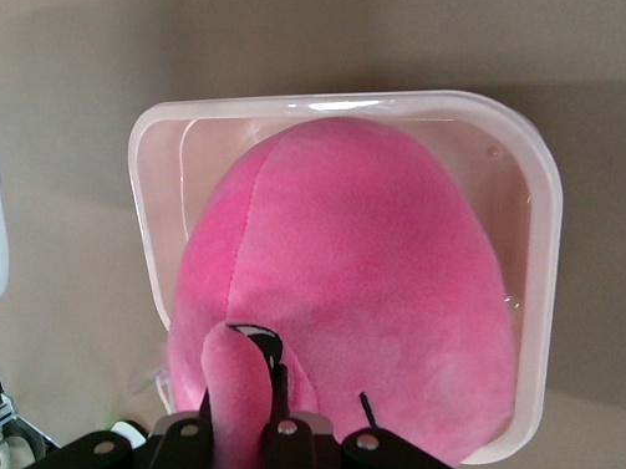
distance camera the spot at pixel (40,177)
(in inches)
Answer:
The depth is 30.3 inches.
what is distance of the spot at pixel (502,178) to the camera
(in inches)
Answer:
I'd say 12.1 inches.
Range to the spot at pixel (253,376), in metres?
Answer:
About 0.128 metres.
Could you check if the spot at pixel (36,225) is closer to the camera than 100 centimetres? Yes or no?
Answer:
yes
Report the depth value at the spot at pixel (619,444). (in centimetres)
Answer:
41.1 centimetres or so.
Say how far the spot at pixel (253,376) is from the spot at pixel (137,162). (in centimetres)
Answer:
Around 31.2 centimetres, point to point.
